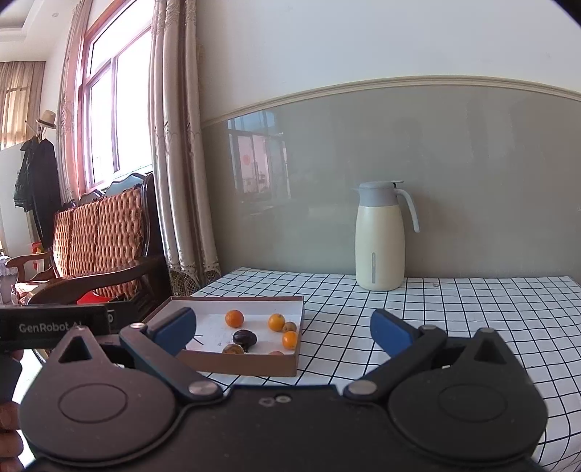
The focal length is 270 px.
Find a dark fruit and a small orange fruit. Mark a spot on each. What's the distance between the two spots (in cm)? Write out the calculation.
Dark fruit: at (245, 338), depth ≈ 45.8 cm
Small orange fruit: at (235, 318), depth ≈ 53.9 cm
Gap in the image plane ≈ 3.6 cm
Depth gap = 53.9 − 45.8 = 8.1 cm
Straight-line distance = √(gap in the image plane² + depth gap²) = √(3.6² + 8.1²) = 8.9 cm
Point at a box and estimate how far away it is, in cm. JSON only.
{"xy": [202, 354], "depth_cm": 39.7}
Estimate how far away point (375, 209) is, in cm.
61.1
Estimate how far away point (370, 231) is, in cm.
62.5
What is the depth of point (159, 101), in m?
0.797
